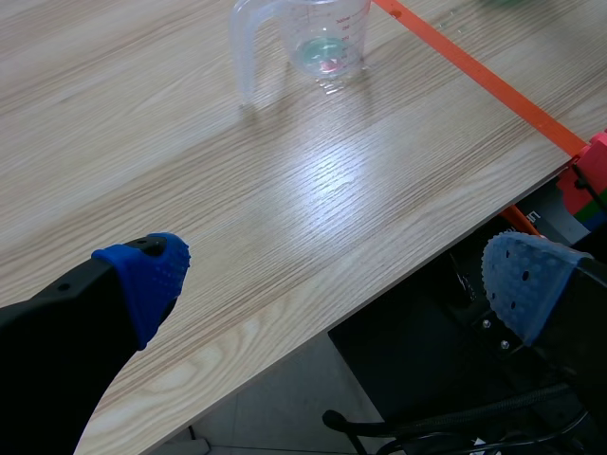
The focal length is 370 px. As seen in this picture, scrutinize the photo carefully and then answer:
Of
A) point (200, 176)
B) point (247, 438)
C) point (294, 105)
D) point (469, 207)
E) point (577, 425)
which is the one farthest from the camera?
point (247, 438)

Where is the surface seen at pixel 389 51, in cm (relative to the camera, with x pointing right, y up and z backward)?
(8.2, 18.1, -36.5)

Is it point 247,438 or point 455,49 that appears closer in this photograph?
point 455,49

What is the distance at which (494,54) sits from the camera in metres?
0.352

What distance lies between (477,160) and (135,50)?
0.367m

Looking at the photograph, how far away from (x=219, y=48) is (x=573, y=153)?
34.6 centimetres

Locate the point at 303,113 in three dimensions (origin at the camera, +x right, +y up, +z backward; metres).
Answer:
(-0.003, 0.111, -0.342)

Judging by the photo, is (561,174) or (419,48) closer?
(561,174)

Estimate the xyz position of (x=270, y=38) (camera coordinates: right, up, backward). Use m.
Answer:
(-0.037, 0.206, -0.389)

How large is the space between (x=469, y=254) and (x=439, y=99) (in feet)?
0.757

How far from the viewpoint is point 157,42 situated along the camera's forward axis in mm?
403

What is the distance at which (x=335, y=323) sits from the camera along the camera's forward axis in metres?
0.262

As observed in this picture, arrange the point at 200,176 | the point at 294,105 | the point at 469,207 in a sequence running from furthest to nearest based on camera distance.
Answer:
1. the point at 294,105
2. the point at 200,176
3. the point at 469,207

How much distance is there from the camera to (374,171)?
308 millimetres

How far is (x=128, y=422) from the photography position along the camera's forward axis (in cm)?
24.2

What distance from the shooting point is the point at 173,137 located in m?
0.342

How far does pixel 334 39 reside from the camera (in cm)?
31.3

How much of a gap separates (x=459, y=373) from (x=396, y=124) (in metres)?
0.305

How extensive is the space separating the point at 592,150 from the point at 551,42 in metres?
0.145

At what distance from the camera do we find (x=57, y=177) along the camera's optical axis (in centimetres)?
33.4

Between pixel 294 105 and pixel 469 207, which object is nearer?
pixel 469 207

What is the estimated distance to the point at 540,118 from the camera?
1.038 ft

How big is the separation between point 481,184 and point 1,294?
387 mm
